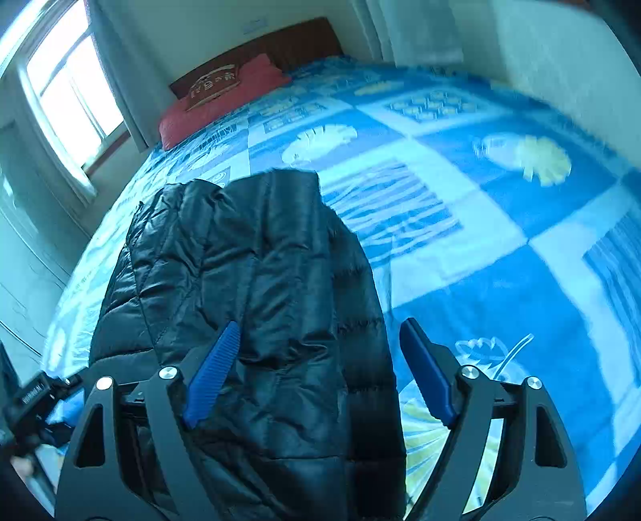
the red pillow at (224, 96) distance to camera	104.1 centimetres.
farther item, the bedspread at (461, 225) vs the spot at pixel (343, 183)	The spot at pixel (343, 183).
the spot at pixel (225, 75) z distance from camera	102.0 centimetres.
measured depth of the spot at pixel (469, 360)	12.8 centimetres.
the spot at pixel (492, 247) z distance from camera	16.6 centimetres.
